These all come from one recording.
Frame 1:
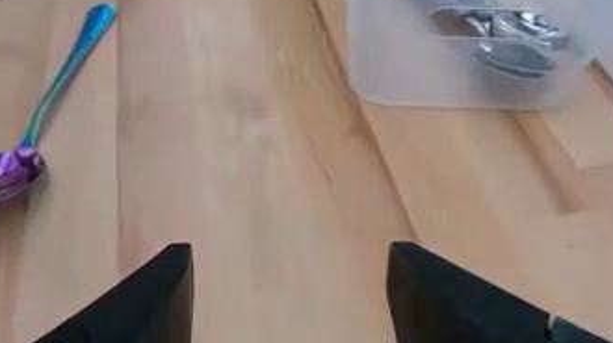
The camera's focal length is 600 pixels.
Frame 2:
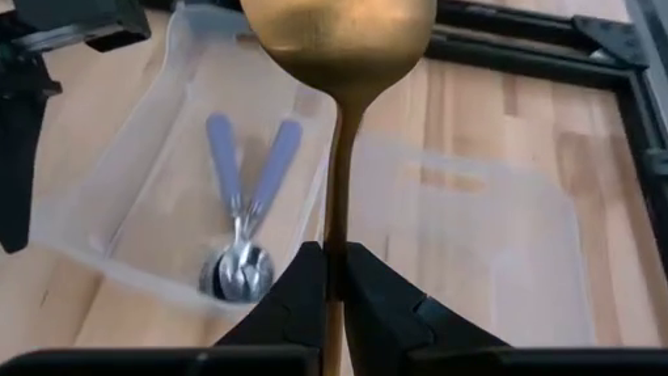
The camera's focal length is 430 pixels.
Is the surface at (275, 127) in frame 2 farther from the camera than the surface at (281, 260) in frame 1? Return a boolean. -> True
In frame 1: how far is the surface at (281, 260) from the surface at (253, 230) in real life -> 2 centimetres.
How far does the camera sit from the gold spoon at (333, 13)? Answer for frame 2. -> 9 centimetres.
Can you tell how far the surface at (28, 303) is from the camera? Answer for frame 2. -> 26 centimetres.
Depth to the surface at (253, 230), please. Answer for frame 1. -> 29 centimetres.
